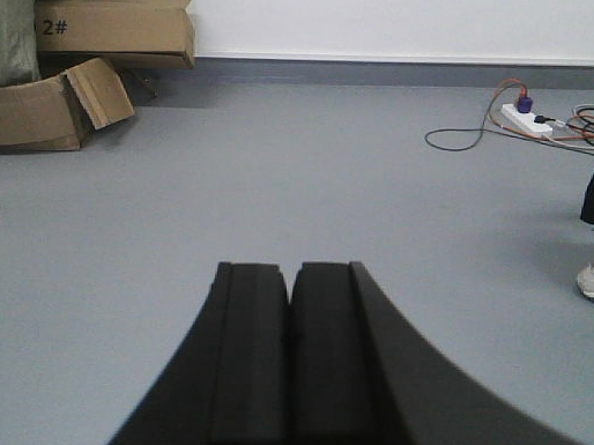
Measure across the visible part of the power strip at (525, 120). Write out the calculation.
Real size ≈ 20.9 cm
Edges: (503, 106), (549, 136)
Size in pixels = √((549 − 503)² + (136 − 106)²) = 55 px
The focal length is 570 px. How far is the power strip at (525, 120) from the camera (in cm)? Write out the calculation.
Distance = focal length × real size / size in pixels = 570 × 20.9 / 55 = 216.6 cm
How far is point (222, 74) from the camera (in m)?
2.38
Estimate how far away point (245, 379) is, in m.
0.09
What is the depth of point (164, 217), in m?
1.61
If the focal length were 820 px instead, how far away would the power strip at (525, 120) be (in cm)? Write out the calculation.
Distance = focal length × real size / size in pixels = 820 × 20.9 / 55 = 311.6 cm
